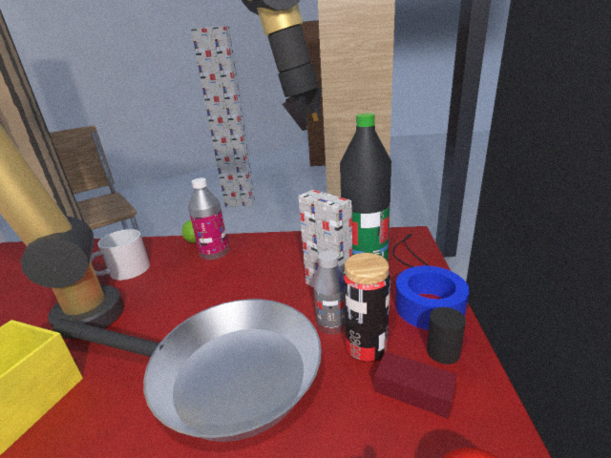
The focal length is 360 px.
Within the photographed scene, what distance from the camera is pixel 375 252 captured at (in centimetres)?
65.1

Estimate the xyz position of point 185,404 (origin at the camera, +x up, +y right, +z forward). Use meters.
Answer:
(-0.234, -0.160, 0.480)

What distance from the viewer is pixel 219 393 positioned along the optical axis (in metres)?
0.490

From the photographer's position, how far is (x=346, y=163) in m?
0.598

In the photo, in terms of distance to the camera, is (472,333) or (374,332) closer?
(374,332)

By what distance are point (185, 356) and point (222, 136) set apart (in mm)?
2400

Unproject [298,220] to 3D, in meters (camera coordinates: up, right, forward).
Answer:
(0.060, -0.053, 2.660)

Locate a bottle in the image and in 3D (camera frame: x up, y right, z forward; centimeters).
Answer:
(329, 294), at (-9.9, 3.7, 54.3)

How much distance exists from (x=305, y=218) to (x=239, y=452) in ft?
1.186

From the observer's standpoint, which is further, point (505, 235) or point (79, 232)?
point (505, 235)

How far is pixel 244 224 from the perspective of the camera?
266.9 cm

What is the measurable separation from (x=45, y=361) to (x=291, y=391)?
333 millimetres

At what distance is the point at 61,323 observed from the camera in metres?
0.540

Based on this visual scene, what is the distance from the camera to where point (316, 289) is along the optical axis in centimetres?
55.3

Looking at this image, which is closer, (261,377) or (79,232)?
(261,377)

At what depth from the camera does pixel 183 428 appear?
0.420m

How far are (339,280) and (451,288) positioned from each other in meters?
0.212

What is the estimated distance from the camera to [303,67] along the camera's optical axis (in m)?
0.612
